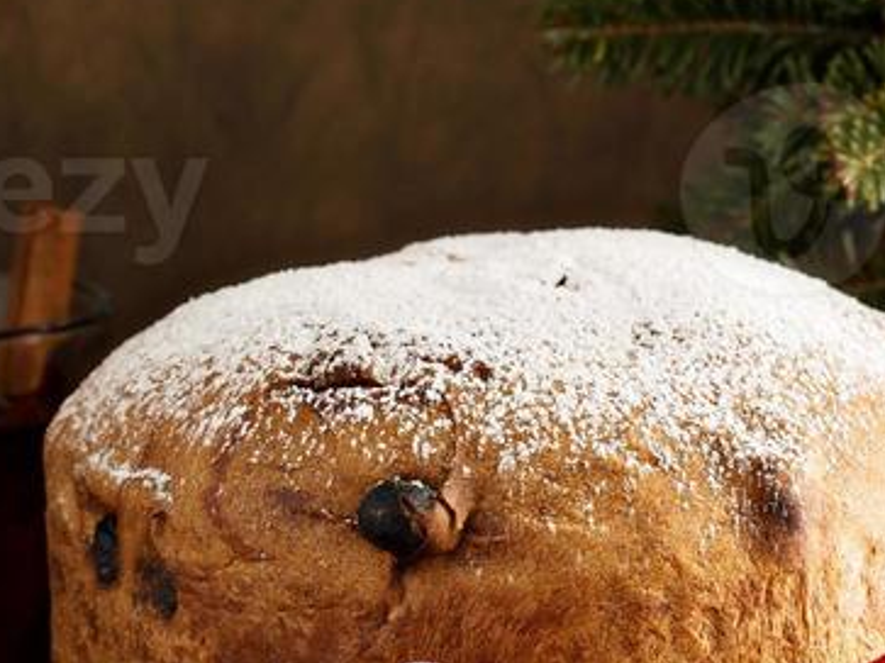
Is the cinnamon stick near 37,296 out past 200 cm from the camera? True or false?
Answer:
false
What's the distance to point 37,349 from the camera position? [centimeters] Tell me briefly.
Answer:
82.2 cm or so.
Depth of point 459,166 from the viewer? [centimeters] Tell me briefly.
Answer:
Around 91.0 cm.
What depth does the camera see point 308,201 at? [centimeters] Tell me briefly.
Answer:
Close to 91.3 cm.
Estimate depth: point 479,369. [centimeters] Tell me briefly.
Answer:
Roughly 69.7 cm.
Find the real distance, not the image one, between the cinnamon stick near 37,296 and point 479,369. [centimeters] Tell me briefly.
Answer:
Roughly 16.8 cm in a straight line.
